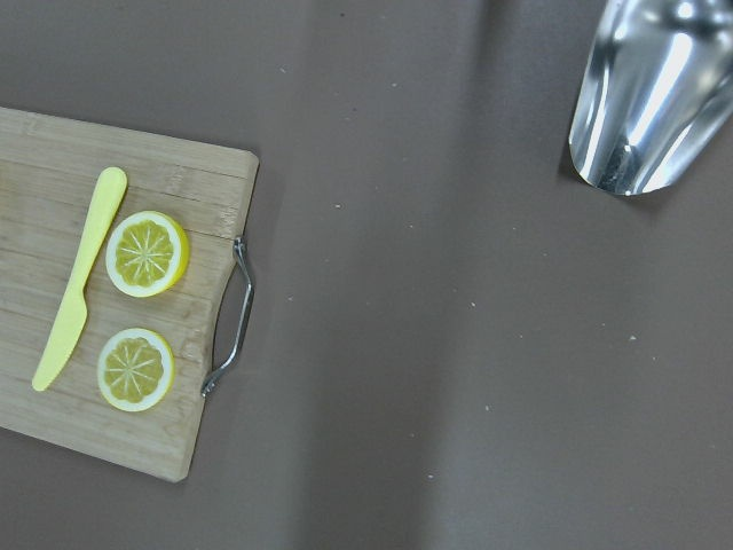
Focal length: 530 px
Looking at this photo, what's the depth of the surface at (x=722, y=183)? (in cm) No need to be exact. The camera is 34 cm from the surface at (x=722, y=183).
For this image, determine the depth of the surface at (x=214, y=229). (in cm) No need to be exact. About 38 cm.
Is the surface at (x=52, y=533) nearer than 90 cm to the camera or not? yes
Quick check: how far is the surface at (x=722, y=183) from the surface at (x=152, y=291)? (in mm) I get 390 mm.
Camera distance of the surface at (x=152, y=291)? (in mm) It's about 372 mm away.
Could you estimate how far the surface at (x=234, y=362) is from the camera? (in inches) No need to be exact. The camera is 15 in from the surface at (x=234, y=362).
